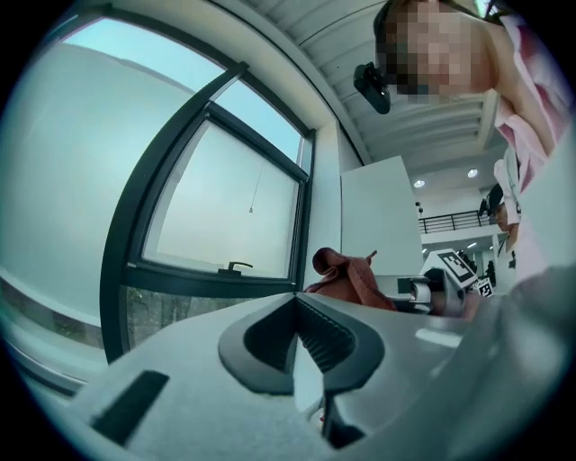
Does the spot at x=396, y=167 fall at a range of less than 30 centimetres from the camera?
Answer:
no
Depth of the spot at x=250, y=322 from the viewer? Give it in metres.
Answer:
0.064 metres
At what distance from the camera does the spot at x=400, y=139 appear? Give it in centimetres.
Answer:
149.5 centimetres
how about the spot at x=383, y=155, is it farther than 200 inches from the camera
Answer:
no
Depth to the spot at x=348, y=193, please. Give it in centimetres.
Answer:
87.4 centimetres
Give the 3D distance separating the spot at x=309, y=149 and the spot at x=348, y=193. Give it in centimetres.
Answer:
66.9 centimetres
